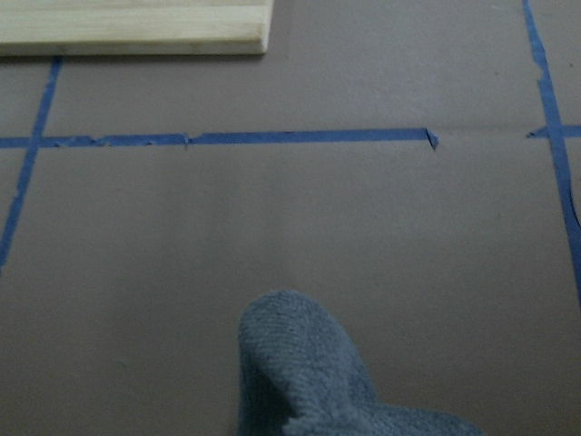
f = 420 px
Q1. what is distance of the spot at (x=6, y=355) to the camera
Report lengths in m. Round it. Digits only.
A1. 0.27

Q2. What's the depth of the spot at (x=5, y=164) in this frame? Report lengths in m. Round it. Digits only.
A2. 0.32

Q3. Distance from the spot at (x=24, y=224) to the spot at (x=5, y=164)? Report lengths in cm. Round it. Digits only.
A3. 5

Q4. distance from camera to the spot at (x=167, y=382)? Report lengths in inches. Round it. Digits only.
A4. 10

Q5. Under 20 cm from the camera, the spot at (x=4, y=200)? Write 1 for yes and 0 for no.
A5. 0

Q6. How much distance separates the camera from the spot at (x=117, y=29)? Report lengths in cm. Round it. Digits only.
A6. 35

